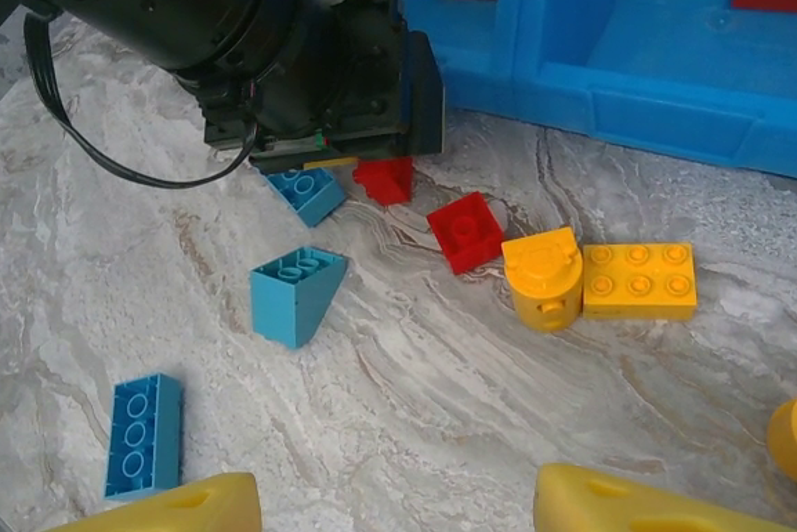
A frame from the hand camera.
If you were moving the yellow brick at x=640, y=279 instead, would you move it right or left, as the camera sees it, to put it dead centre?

left

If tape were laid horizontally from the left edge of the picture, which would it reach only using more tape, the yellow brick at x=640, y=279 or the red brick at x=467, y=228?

the yellow brick

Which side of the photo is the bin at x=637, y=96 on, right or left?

right

